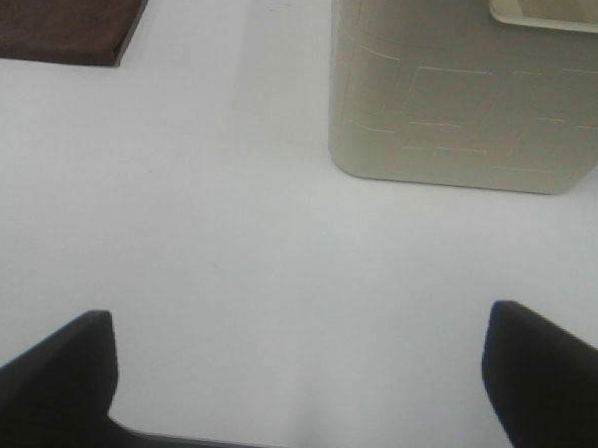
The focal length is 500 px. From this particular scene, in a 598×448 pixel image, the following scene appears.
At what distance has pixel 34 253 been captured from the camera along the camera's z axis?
1.210 feet

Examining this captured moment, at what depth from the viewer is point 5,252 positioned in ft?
1.207

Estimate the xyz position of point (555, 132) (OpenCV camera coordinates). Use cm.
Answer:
(17.4, -6.2, 34.6)

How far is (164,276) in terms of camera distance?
14.37 inches

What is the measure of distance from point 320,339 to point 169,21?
368 mm

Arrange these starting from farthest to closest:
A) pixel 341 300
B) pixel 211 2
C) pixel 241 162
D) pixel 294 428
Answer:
pixel 211 2 > pixel 241 162 > pixel 341 300 > pixel 294 428

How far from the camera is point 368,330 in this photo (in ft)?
1.159

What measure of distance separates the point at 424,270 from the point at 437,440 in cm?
11.7

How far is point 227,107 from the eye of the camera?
0.460 meters

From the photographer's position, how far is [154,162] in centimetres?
42.0

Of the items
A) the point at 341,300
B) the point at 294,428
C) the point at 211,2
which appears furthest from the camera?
the point at 211,2

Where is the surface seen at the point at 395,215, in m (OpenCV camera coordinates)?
(0.078, -0.007, 0.407)

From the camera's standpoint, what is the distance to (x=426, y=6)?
0.854 feet

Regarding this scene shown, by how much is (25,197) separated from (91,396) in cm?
33.8

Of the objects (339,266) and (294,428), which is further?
(339,266)

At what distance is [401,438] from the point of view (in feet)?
1.041

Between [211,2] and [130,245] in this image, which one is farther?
[211,2]

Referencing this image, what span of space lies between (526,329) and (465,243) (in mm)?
306

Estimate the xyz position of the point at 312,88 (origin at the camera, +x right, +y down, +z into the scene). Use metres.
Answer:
(0.013, -0.130, 0.481)

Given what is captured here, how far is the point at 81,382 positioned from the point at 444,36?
0.253m

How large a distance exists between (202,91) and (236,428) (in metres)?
0.298

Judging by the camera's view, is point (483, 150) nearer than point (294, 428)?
No

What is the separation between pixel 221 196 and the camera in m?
0.406
